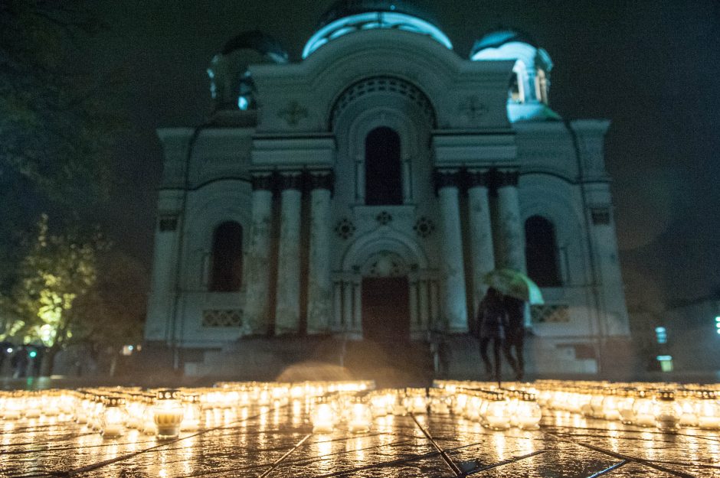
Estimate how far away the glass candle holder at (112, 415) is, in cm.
278.1
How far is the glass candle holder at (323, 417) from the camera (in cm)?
294.9
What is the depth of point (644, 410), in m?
3.059
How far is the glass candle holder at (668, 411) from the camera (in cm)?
292.4
